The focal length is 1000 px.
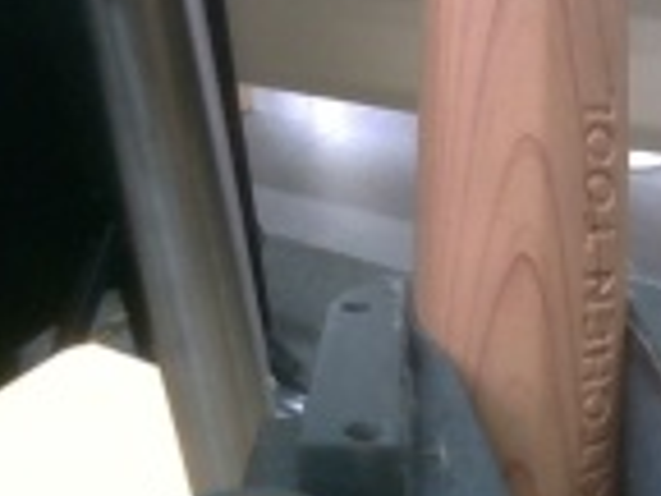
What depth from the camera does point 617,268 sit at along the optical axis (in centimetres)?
9.1

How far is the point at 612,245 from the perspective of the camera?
0.298 feet

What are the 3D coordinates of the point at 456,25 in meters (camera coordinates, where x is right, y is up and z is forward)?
(0.012, 0.020, 0.092)

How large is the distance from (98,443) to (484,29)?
0.580 metres

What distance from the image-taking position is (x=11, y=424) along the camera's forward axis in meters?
0.662

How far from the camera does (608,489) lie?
0.090 metres

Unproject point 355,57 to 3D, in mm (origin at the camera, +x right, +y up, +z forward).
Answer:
(45, 297, 1583)

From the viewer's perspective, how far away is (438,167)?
3.67 inches

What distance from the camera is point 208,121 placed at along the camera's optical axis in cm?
15.4

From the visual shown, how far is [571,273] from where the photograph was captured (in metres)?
0.089

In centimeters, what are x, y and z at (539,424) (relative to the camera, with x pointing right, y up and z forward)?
(1.9, -1.6, 8.8)

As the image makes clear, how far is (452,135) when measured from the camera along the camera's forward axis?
9.2cm

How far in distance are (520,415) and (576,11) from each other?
37 mm

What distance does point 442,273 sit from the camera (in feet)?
0.303

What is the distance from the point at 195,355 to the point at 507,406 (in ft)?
0.299
